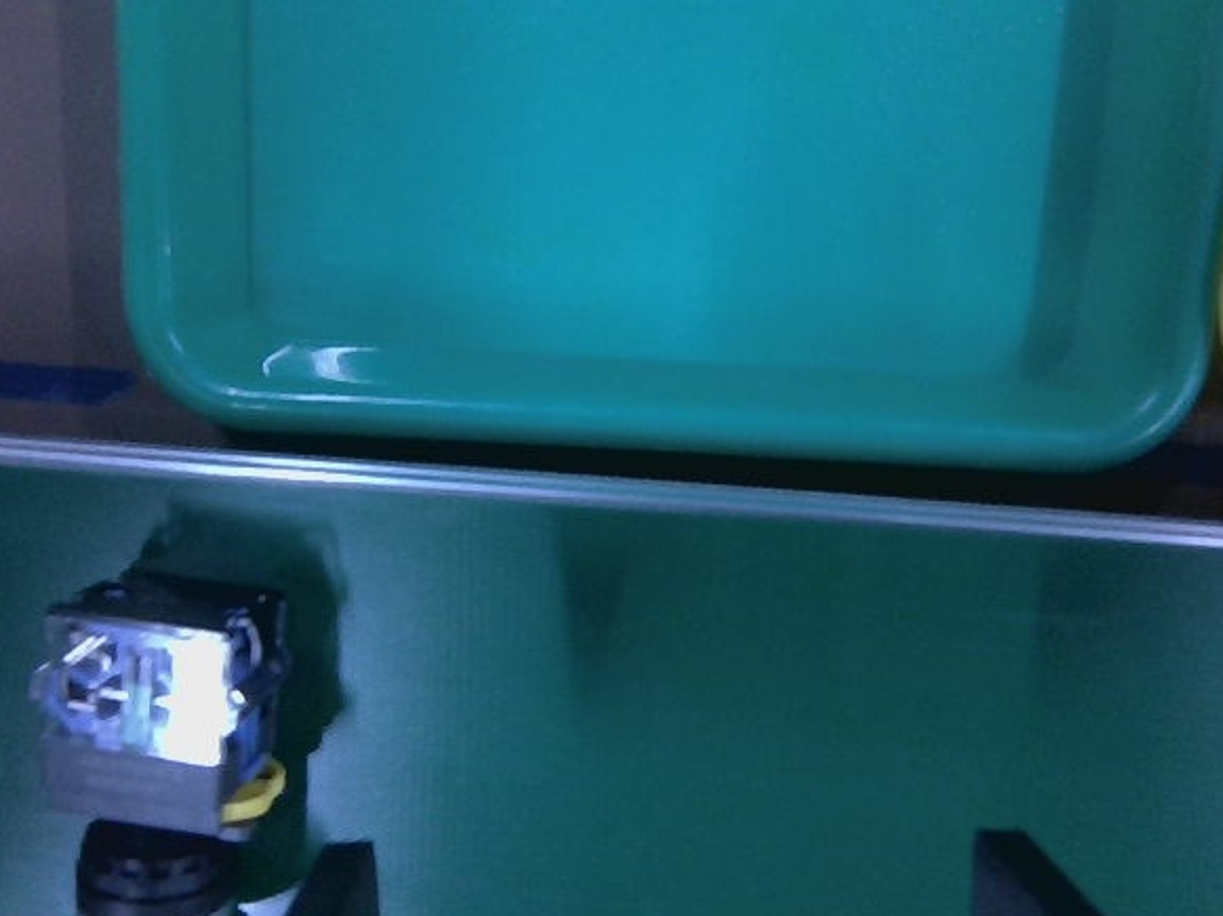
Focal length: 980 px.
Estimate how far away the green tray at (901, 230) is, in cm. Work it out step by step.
True size ≈ 24.9 cm
Edge pixels: (127, 233), (1217, 233)
Size in the image = 1217 - 127 = 1090 px
Distance from the camera = focal length · true size / size in the image = 980 · 24.9 / 1090 = 22.4 cm
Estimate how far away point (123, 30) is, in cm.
22.0
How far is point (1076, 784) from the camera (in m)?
0.199
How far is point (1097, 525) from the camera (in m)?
0.190
